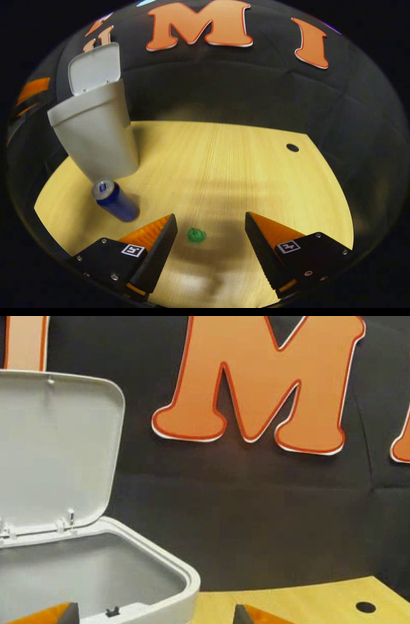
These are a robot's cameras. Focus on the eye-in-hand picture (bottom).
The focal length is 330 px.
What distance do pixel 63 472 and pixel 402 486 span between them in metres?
0.729

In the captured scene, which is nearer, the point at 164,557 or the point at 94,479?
the point at 164,557

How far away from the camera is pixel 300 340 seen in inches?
19.19

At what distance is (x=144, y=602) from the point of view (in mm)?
386

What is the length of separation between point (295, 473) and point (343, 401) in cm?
17.7

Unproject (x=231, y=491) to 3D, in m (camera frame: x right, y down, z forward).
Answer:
(0.048, 0.042, 0.580)

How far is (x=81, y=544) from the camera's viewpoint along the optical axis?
1.316 ft

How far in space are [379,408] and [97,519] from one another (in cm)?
57.0

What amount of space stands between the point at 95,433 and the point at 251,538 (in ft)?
1.343

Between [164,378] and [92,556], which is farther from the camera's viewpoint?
[164,378]

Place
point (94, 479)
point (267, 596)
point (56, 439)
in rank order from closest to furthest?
1. point (56, 439)
2. point (94, 479)
3. point (267, 596)

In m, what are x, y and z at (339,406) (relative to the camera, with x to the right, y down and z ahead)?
(0.250, -0.127, 0.551)

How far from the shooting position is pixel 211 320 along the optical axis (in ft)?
1.476

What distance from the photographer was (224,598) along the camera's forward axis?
68.8 cm

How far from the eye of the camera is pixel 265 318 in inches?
18.29

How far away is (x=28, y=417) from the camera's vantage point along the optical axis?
0.303m

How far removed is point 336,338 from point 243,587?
2.028 ft

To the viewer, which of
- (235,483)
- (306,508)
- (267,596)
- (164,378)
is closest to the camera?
(164,378)

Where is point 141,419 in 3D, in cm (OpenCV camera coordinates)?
(-9.7, -8.8, 48.9)

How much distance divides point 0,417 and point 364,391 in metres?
0.599

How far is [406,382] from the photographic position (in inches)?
22.84

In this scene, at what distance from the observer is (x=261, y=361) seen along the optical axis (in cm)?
48.9

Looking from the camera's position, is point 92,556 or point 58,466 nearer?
point 58,466
